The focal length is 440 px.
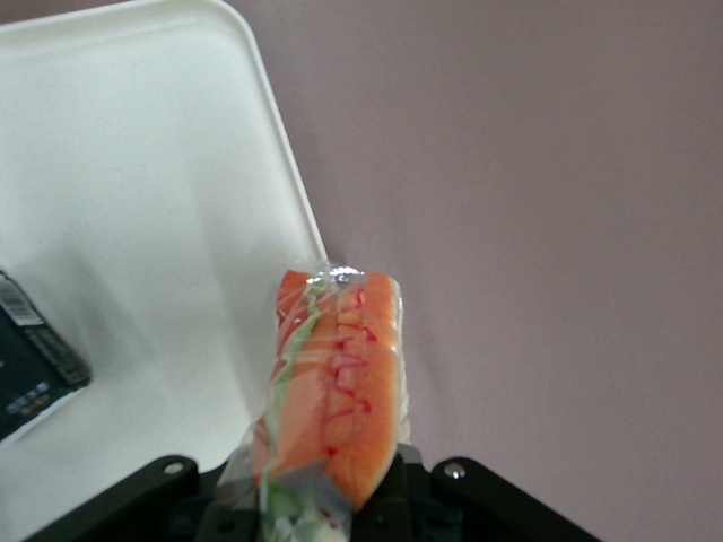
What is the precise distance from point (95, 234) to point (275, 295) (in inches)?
3.99

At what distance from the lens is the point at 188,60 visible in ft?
0.815

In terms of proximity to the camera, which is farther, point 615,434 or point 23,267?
point 615,434

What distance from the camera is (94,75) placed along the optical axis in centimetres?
23.8

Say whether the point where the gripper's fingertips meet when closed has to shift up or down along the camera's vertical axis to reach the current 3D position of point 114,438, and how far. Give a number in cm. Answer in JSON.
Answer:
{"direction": "down", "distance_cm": 3.6}

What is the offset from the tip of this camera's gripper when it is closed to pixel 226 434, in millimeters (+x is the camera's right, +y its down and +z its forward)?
(-67, 36, 84)

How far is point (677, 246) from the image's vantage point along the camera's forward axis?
0.300 metres

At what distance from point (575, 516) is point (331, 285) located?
24.9 cm

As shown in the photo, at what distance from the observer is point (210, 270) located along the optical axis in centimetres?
24.3

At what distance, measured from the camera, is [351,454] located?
94mm

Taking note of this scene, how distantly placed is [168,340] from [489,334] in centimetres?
18.8

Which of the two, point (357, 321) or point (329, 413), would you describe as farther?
point (357, 321)

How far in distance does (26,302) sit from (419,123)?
239 mm

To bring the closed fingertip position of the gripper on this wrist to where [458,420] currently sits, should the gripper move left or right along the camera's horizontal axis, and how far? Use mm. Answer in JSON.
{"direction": "right", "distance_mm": 66}

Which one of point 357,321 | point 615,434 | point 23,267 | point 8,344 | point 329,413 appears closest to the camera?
point 329,413

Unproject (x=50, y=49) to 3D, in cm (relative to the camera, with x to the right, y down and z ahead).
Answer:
(-17.2, -12.2, 23.5)

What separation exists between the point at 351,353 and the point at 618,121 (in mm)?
284

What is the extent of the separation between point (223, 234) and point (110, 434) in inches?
4.80

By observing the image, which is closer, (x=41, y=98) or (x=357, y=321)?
(x=357, y=321)

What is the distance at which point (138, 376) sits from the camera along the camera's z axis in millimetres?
233

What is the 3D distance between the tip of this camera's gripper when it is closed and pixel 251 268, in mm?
121

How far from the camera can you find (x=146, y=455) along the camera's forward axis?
9.11 inches

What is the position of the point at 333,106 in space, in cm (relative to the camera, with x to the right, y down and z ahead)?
(-2.0, -10.0, 26.3)

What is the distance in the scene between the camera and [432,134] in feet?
0.896

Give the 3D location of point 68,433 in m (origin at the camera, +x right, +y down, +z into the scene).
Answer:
(-0.156, 0.084, 0.225)

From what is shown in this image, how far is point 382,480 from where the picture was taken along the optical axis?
96 mm

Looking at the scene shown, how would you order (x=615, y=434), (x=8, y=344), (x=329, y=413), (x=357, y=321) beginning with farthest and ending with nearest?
(x=615, y=434)
(x=8, y=344)
(x=357, y=321)
(x=329, y=413)
